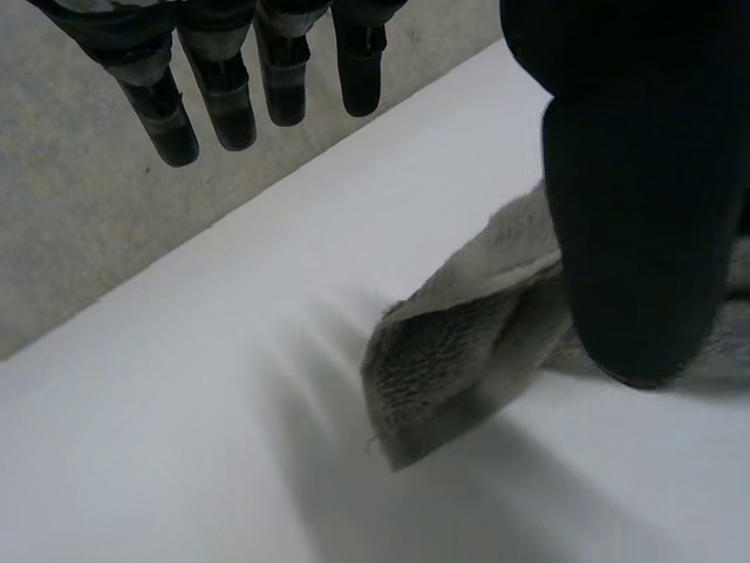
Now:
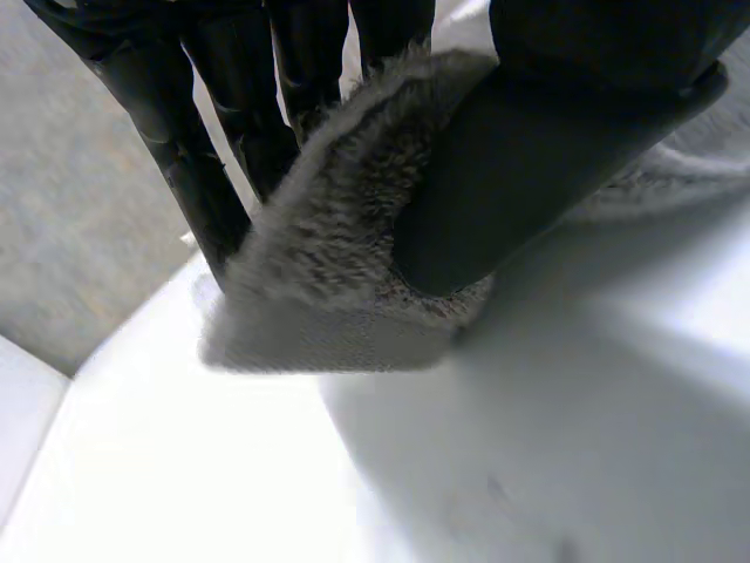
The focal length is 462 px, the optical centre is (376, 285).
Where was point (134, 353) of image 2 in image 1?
[18, 406]
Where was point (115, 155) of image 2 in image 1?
[36, 180]
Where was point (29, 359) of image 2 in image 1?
out of view
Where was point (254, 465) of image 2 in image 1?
out of view
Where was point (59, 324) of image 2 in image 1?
out of view
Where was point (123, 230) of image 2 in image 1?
[32, 258]
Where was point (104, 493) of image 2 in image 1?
out of view
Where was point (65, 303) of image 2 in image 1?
out of view
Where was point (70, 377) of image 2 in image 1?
out of view
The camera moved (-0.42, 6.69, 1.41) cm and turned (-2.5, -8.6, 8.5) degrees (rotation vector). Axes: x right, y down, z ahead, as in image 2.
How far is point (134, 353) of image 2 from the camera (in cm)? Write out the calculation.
Same point in image 1: (18, 406)
Lens distortion: small
With the camera's turn undone = (18, 406) rotated by (2.5, 8.6, -8.5) degrees = (139, 416)
Shift in y = 416 - 353 = 63 px
Pixels from centre = 416 - 285 = 131 px
Depth = (focal length * move down - pixels from centre * move ahead) / shift = (462 * 6.69 - 131 * 1.41) / 63 = (3090.78 - 184.71) / 63 = 2906.07 / 63 = 46.1 cm
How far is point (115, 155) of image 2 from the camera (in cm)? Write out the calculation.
Same point in image 1: (36, 180)
Lens distortion: small
With the camera's turn undone = (36, 180) rotated by (2.5, 8.6, -8.5) degrees = (119, 212)
Shift in y = 212 - 155 = 57 px
Pixels from centre = 212 - 285 = -73 px
Depth = (focal length * move down - pixels from centre * move ahead) / shift = (462 * 6.69 - (-73) * 1.41) / 57 = (3090.78 - (-102.93)) / 57 = 3193.71 / 57 = 56.0 cm
